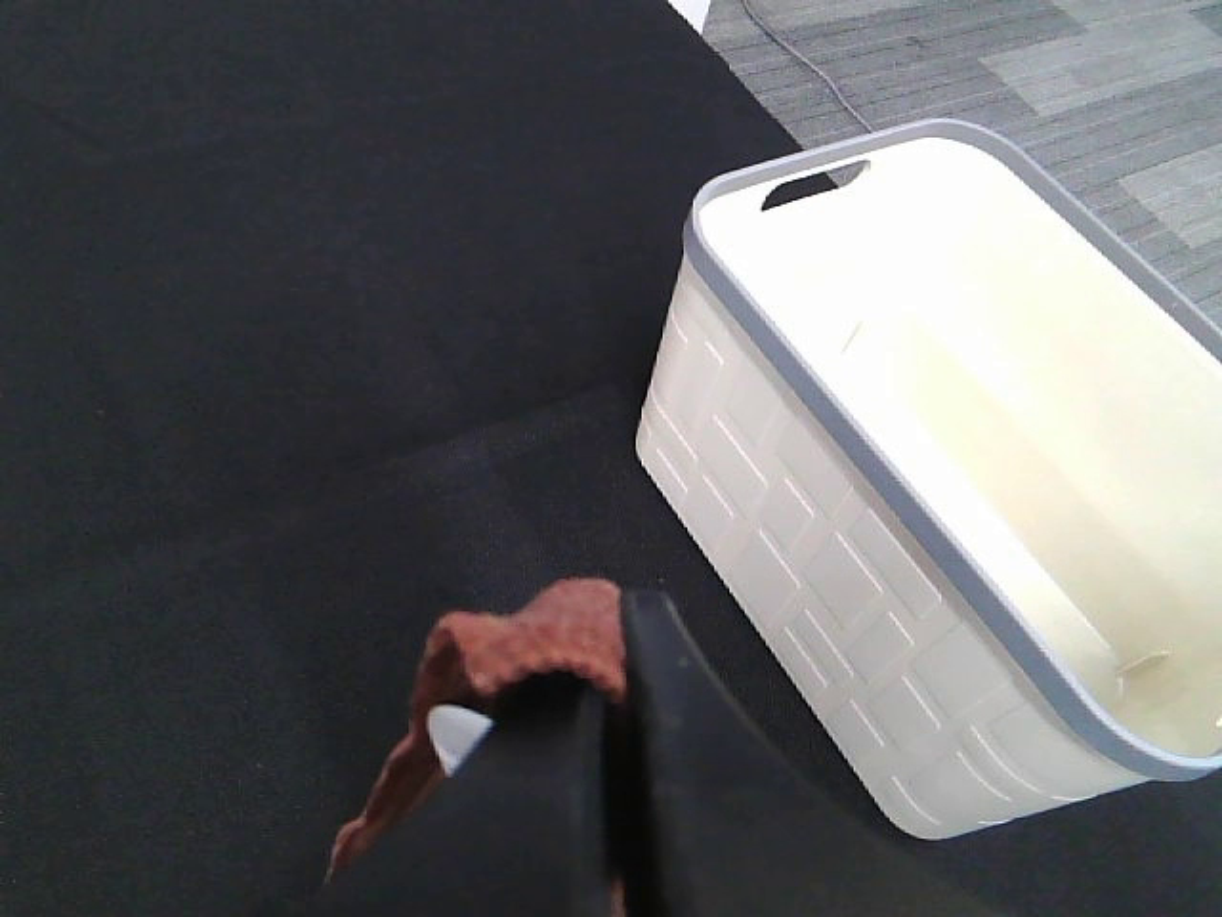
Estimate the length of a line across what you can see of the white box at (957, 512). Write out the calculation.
Physical size ≈ 38.6 cm
Edge pixels: (868, 137), (1029, 813)
Size in the image = √((1029 - 868)² + (813 - 137)²) = 695 px
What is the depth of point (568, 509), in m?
0.622
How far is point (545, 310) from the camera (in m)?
0.722
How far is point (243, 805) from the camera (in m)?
0.484
